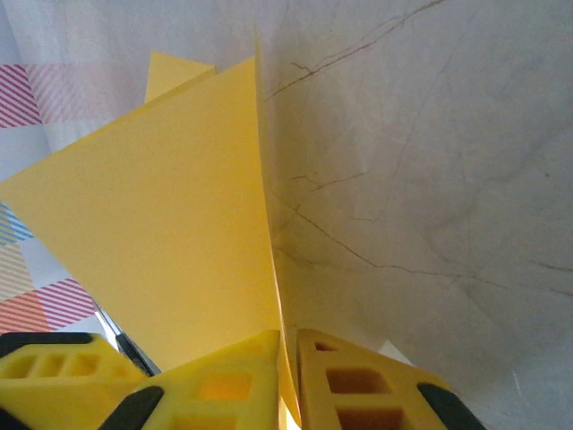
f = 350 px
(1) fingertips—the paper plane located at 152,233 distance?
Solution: Close to 2.1 inches.
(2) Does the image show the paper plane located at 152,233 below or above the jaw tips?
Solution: In the image, the paper plane located at 152,233 is above the jaw tips.
